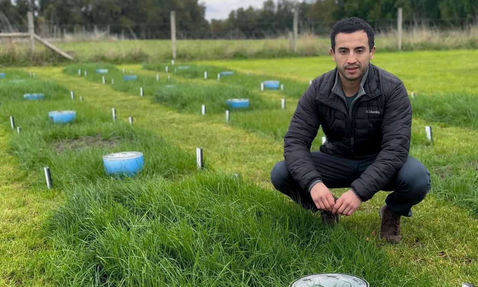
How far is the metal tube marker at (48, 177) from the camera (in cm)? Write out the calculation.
Edge pixels: (46, 166), (50, 188)
Actual size across the line of sight ≈ 17.0 cm
Size in the image = √((50 - 46)² + (188 - 166)²) = 22 px
Focal length ≈ 460 px
Depth = focal length × actual size / size in the image = 460 × 17.0 / 22 = 355.5 cm
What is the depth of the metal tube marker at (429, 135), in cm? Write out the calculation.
Edge pixels: (428, 125), (430, 142)
Actual size across the line of sight ≈ 16.3 cm
Size in the image = √((430 - 428)² + (142 - 125)²) = 17 px
Depth = focal length × actual size / size in the image = 460 × 16.3 / 17 = 441.1 cm
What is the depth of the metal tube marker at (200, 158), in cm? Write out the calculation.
Edge pixels: (199, 147), (200, 168)
Actual size across the line of sight ≈ 17.2 cm
Size in the image = √((200 - 199)² + (168 - 147)²) = 21 px
Depth = focal length × actual size / size in the image = 460 × 17.2 / 21 = 376.8 cm
